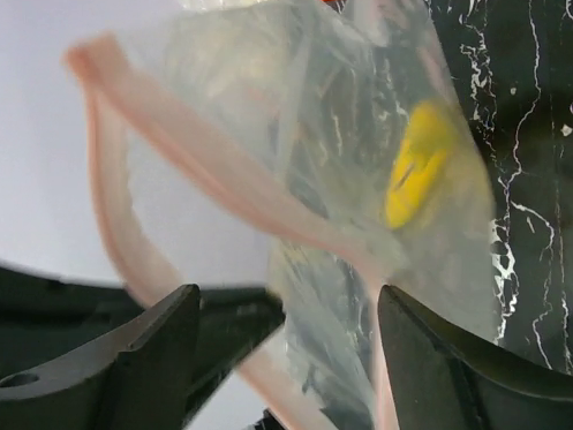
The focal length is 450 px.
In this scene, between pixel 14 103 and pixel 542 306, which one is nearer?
pixel 542 306

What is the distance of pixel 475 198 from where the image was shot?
1.077 ft

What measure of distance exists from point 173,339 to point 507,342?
0.297 metres

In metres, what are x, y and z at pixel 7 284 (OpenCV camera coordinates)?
(-0.098, 0.024, 0.158)

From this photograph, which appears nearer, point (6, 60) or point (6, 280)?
point (6, 280)

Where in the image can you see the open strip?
(186, 151)

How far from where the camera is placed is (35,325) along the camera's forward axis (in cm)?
15.0

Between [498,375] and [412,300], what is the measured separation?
0.167 feet

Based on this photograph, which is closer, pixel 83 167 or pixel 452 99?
pixel 452 99

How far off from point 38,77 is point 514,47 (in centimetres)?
72.9

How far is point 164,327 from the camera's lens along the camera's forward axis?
106mm

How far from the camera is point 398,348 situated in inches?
4.69

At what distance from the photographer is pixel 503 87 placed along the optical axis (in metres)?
0.305

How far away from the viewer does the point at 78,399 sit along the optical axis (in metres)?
0.065

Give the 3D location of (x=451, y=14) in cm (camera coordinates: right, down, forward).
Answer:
(12.5, -15.1, 34.4)

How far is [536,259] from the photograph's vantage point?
0.966 feet

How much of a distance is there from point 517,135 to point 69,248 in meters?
0.715

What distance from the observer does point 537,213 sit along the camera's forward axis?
11.40 inches
